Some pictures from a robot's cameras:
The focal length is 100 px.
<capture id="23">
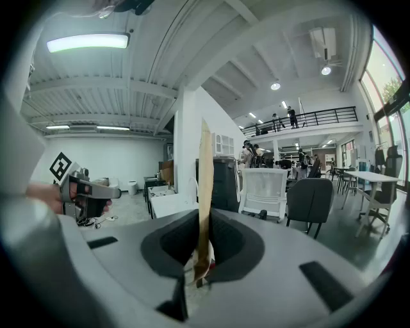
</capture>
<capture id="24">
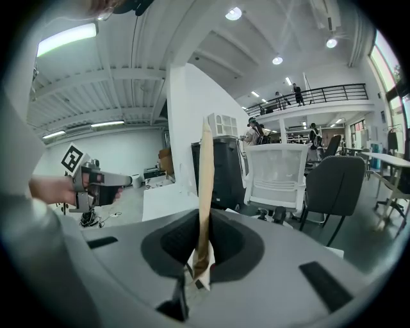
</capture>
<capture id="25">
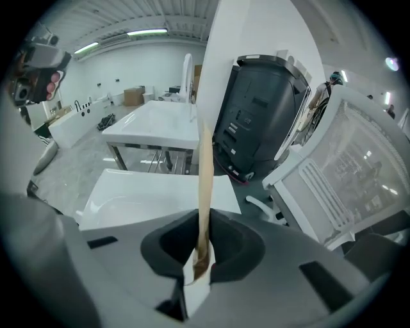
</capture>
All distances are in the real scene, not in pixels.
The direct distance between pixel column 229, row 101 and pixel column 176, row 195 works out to 0.9 m.
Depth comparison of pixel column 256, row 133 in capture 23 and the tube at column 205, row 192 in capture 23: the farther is pixel column 256, row 133 in capture 23.
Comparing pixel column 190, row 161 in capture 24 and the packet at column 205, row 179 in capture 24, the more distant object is pixel column 190, row 161 in capture 24.
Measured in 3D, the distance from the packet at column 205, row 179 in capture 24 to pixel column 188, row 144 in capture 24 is 1.3 m.
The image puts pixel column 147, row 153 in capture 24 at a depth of 4.0 m.
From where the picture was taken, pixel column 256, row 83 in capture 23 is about 4.3 m away.
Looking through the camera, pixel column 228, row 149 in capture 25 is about 0.9 m away.
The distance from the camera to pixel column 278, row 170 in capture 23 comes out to 0.7 m.
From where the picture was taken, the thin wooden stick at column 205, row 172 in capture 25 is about 0.1 m away.
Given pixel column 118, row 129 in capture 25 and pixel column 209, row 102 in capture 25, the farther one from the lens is pixel column 209, row 102 in capture 25.
